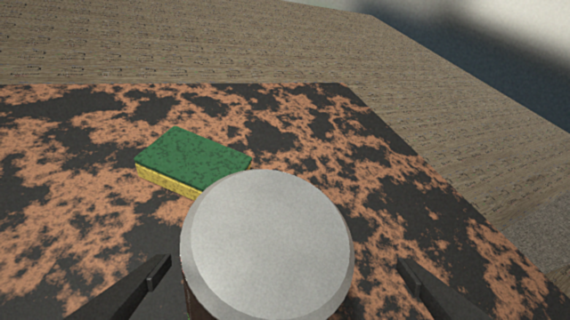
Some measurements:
Of the spot at pixel (319, 125) and the can at pixel (264, 250), the shallower in depth is the can at pixel (264, 250).
The camera is separated from the sponge at pixel (188, 162) by 8.9 inches.
From the lens, the spot at pixel (352, 77) is about 105.3 inches away.
The range from the camera to the spot at pixel (394, 113) is 91.1 inches.
